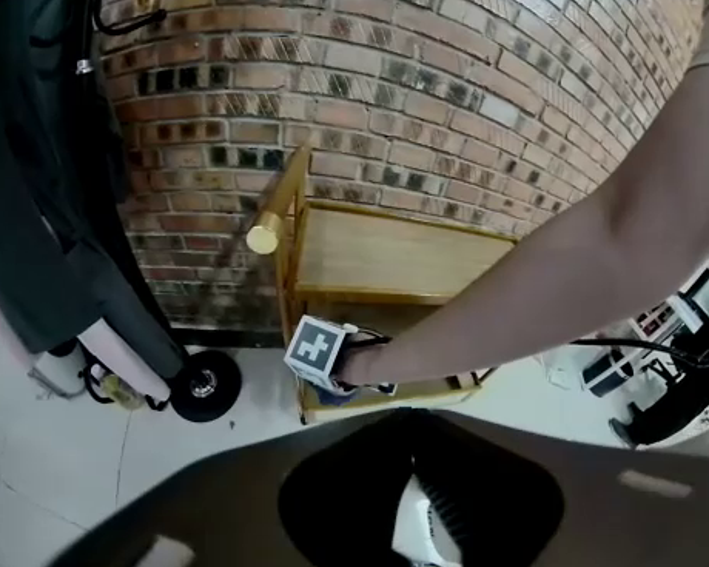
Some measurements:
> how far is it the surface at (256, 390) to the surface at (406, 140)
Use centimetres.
95.4 centimetres.
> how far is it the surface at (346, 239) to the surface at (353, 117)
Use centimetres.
28.0 centimetres.
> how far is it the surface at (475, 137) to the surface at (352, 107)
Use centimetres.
31.3 centimetres.
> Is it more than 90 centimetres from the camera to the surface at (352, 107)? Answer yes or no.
No.
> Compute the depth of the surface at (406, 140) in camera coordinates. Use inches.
19.9 inches.
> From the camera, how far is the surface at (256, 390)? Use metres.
0.837 metres.
